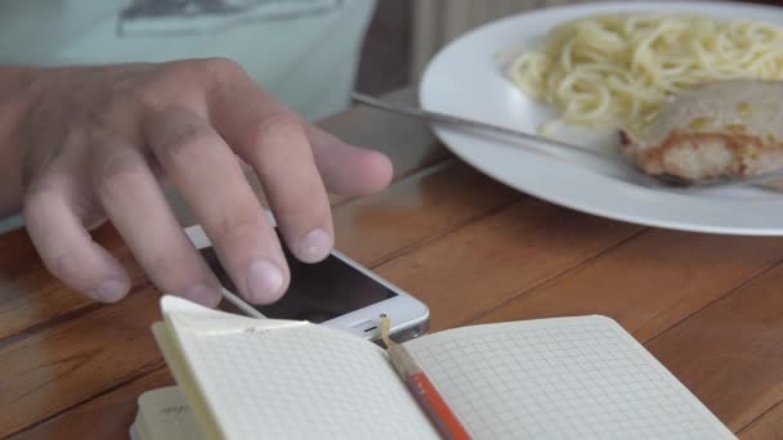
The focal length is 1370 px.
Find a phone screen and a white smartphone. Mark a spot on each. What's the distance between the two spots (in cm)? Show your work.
Phone screen: pixel (314, 290), depth ≈ 54.9 cm
White smartphone: pixel (327, 295), depth ≈ 54.6 cm
Offset across the image ≈ 0.6 cm
Depth offset = 54.9 - 54.6 = 0.3 cm
Straight-line distance = √(offset across the image² + depth offset²) = √(0.6² + 0.3²) = 0.7 cm
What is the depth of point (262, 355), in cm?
43.9
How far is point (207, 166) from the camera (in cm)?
49.0
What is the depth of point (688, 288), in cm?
58.8
